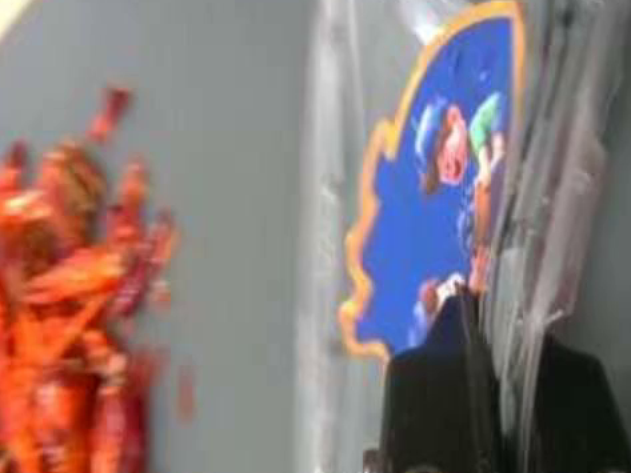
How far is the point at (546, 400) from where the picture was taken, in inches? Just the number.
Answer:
4.1
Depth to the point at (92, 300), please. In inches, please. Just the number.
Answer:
11.9
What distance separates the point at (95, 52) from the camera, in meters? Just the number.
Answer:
0.392
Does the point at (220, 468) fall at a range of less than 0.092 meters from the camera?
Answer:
no
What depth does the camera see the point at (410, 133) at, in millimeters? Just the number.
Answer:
159
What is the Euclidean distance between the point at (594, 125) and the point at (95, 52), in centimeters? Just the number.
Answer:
31.0
